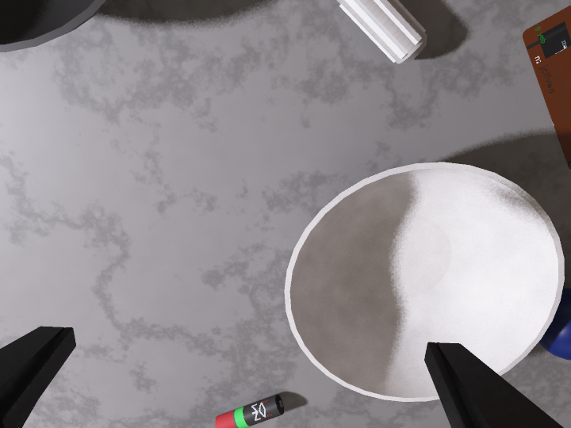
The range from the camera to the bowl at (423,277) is 276 mm.
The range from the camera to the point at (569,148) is 247 mm.
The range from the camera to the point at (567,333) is 248 mm.
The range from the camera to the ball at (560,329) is 250 mm.
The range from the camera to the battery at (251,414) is 311 mm.
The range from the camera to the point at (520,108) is 241 mm.
